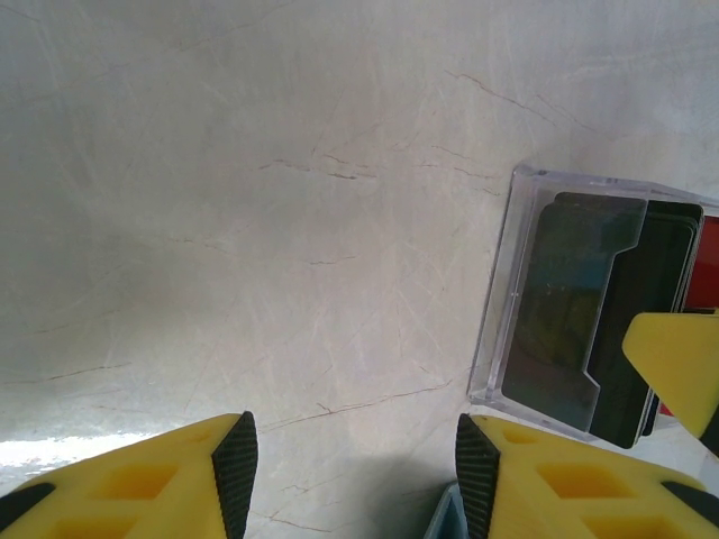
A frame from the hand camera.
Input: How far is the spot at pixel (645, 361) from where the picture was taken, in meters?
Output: 0.138
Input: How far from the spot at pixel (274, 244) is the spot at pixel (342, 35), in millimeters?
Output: 62
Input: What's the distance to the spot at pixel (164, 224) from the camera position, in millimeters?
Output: 108
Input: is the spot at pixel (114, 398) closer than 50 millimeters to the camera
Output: No.
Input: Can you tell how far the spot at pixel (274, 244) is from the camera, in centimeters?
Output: 12.6
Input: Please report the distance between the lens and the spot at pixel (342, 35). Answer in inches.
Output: 4.9
